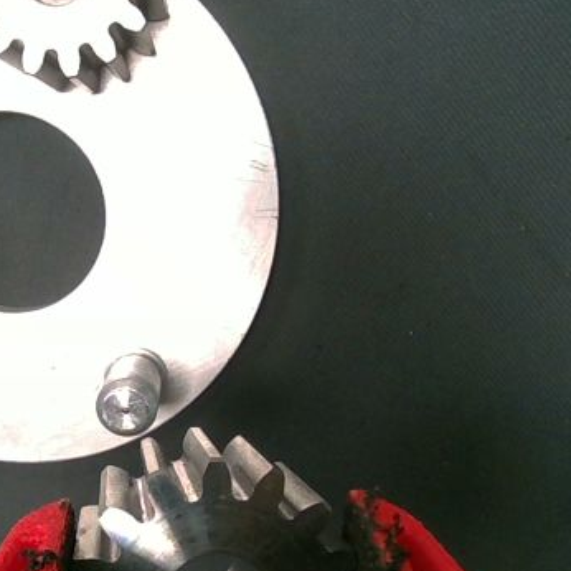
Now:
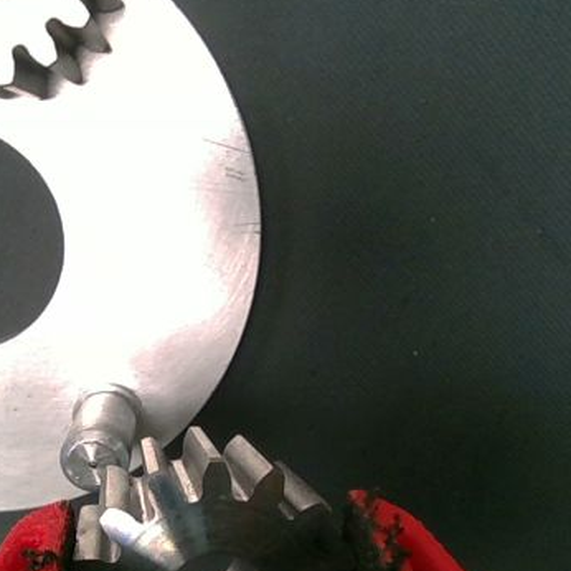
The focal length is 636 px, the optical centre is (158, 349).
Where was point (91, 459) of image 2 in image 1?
[124, 406]
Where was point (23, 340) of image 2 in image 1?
[63, 307]
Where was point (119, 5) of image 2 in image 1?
[165, 16]
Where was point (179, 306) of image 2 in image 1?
[203, 280]
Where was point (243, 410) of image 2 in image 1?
[256, 378]
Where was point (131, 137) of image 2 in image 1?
[169, 130]
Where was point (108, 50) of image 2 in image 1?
[153, 54]
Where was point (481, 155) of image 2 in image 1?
[473, 159]
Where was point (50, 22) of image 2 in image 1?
[112, 25]
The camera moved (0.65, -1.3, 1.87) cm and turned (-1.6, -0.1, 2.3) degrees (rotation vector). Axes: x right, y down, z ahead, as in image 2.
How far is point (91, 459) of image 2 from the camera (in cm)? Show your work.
Same point in image 1: (124, 406)
Lens distortion: small
With the camera's turn undone = (124, 406) rotated by (1.6, 0.1, -2.3) degrees = (127, 389)
Disparity in y = 389 - 459 = -70 px
Pixels from centre = 389 - 349 = 40 px
Depth = (focal length × move down - pixels from centre × move ahead) / disparity = (636 × (-1.3) - 40 × 1.87) / (-70) = (-826.8 - 74.8) / (-70) = -901.6 / (-70) = 12.9 cm
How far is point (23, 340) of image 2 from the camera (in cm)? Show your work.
Same point in image 1: (63, 307)
Lens distortion: small
With the camera's turn undone = (63, 307) rotated by (1.6, 0.1, -2.3) degrees = (62, 293)
Disparity in y = 293 - 340 = -47 px
Pixels from centre = 293 - 349 = -56 px
Depth = (focal length × move down - pixels from centre × move ahead) / disparity = (636 × (-1.3) - (-56) × 1.87) / (-47) = (-826.8 - (-104.72)) / (-47) = -722.08 / (-47) = 15.4 cm
